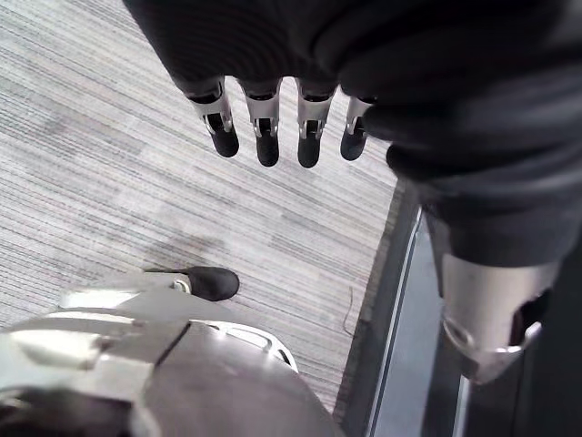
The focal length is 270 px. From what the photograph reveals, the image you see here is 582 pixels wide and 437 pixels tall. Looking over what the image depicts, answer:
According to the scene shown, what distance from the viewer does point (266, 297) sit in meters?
0.58

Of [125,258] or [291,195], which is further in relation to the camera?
[291,195]

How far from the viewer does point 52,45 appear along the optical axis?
52.9cm

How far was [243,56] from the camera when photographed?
8.0 centimetres

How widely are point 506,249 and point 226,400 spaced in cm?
10.1

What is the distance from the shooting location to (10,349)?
11.2 cm

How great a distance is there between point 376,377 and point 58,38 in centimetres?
87.9

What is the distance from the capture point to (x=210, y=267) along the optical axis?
1.819ft

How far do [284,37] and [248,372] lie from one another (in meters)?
0.12

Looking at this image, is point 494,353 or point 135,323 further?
point 135,323

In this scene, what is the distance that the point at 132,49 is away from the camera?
575 mm

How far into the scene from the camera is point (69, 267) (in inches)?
19.10

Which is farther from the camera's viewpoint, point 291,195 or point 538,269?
point 291,195

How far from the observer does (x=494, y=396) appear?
0.54m

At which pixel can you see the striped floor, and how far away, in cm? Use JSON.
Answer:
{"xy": [109, 165], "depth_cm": 52.8}

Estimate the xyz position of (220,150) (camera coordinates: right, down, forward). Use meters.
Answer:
(-0.048, -0.046, 0.167)

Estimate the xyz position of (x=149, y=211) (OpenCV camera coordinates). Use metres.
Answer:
(-0.290, -0.029, 0.537)

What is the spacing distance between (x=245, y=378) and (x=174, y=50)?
120 millimetres
